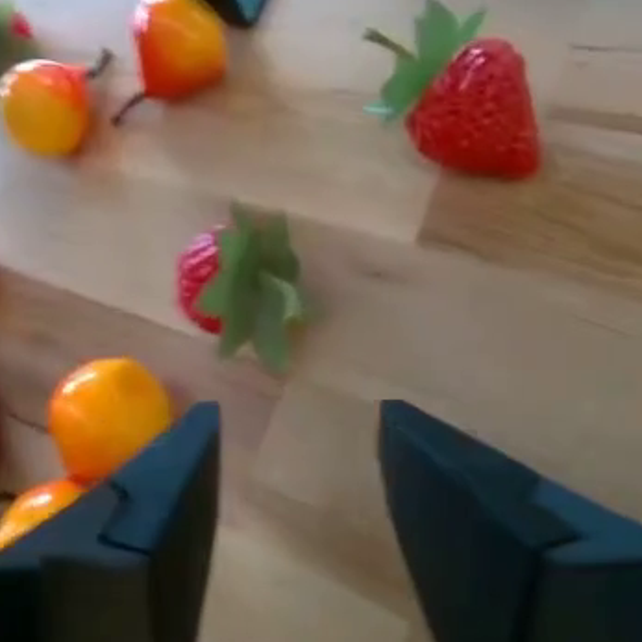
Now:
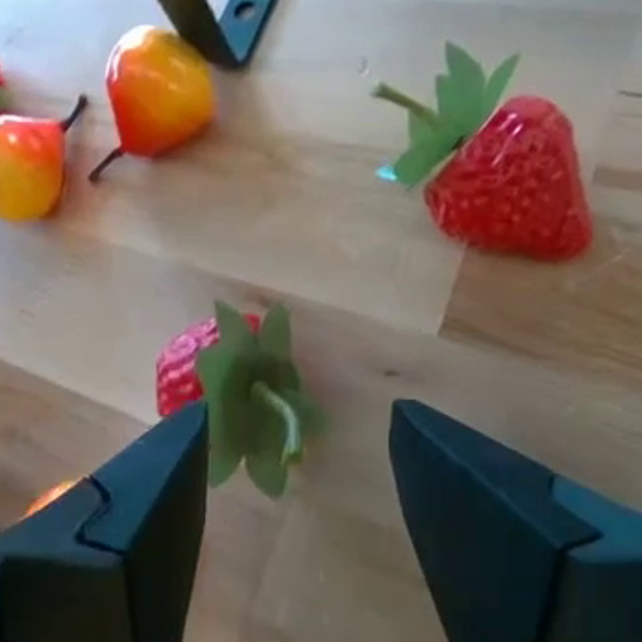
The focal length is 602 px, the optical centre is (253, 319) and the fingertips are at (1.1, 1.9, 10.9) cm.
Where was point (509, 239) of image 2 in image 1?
[472, 153]
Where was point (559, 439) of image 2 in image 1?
[516, 325]
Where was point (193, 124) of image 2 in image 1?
[207, 71]
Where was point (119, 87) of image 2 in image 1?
[144, 35]
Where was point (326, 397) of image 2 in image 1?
[322, 296]
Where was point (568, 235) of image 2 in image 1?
[521, 152]
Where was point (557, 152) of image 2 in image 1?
[511, 80]
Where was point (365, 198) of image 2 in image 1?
[355, 133]
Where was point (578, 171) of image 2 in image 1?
[530, 99]
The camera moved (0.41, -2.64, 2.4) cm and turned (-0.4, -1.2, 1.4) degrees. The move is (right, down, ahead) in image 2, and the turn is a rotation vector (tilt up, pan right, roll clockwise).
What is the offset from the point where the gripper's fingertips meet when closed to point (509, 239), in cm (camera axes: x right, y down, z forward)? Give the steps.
Same point in image 1: (472, 153)
Lens distortion: small
Without the rotation = (472, 153) rotated by (0.4, 1.2, -1.4) degrees = (483, 142)
Parallax in y = 142 - 239 = -97 px
Pixels from centre = 142 - 319 = -177 px
Depth = (focal length * move down - pixels from centre * move ahead) / parallax = (602 * (-2.64) - (-177) * 2.4) / (-97) = (-1589.28 - (-424.8)) / (-97) = -1164.48 / (-97) = 12.0 cm
Right of the camera = (x - centre x) * depth / focal length = (509 - 253) * 12.0 / 602 = 5.1 cm
Down from the camera = (y - centre y) * depth / focal length = (239 - 319) * 12.0 / 602 = -1.6 cm
From the fingertips = (right, down, depth) - fingertips = (5.1, -1.6, 12.0) - (1.1, 1.9, 10.9) = (4.0, -3.5, 1.1) cm
Between the fingers? no
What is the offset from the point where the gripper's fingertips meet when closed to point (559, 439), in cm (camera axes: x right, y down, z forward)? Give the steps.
Same point in image 1: (516, 325)
Lens distortion: small
Without the rotation = (516, 325) rotated by (0.4, 1.2, -1.4) degrees = (531, 314)
Parallax in y = 314 - 439 = -125 px
Pixels from centre = 314 - 319 = -5 px
Depth = (focal length * move down - pixels from centre * move ahead) / parallax = (602 * (-2.64) - (-5) * 2.4) / (-125) = (-1589.28 - (-12)) / (-125) = -1577.28 / (-125) = 12.6 cm
Right of the camera = (x - centre x) * depth / focal length = (559 - 253) * 12.6 / 602 = 6.4 cm
Down from the camera = (y - centre y) * depth / focal length = (439 - 319) * 12.6 / 602 = 2.5 cm
From the fingertips = (right, down, depth) - fingertips = (6.4, 2.5, 12.6) - (1.1, 1.9, 10.9) = (5.3, 0.6, 1.7) cm
Between the fingers? no
